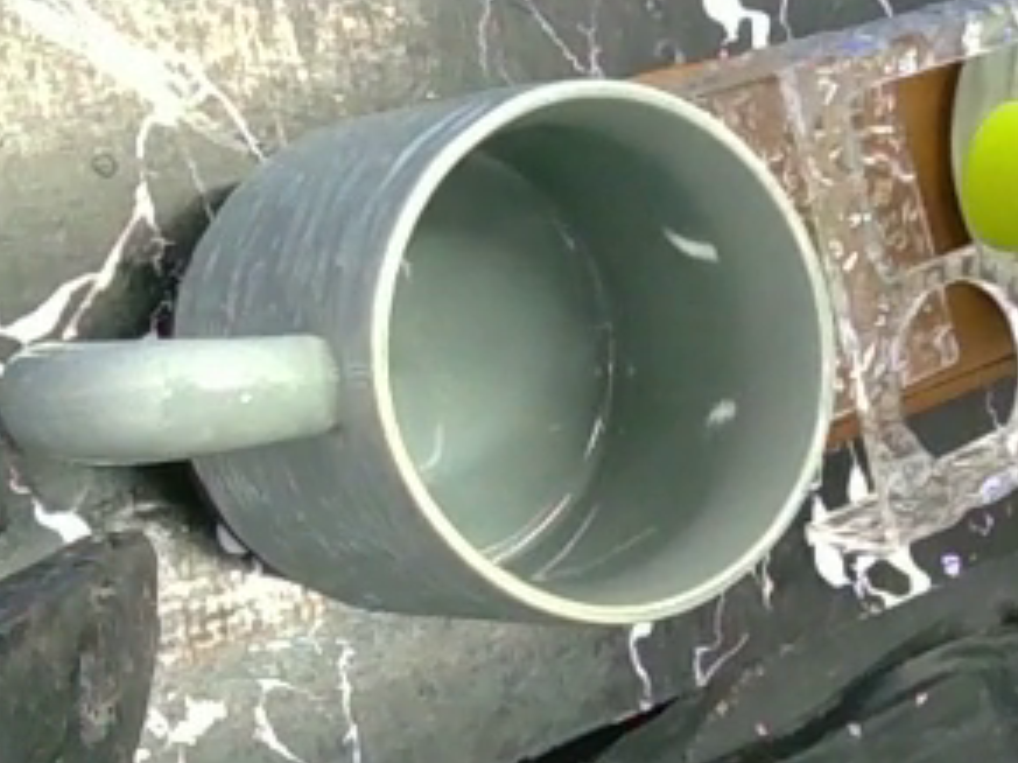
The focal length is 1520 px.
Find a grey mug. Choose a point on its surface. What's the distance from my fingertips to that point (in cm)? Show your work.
Where the fingertips would meet: at (595, 573), depth ≈ 14.9 cm
Grey mug: at (488, 376), depth ≈ 32.6 cm
Forward = object depth - fingertip depth = 32.6 - 14.9 = 17.7 cm
Right of the fingertips ≈ -2.6 cm
Down from the fingertips ≈ -2.1 cm
Straight-line distance = sqrt(forward^2 + right^2 + down^2) = sqrt(17.7^2 + (-2.6)^2 + (-2.1)^2) = 18.0 cm
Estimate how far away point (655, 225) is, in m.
0.293
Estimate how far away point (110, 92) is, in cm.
31.6
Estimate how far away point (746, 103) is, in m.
0.285
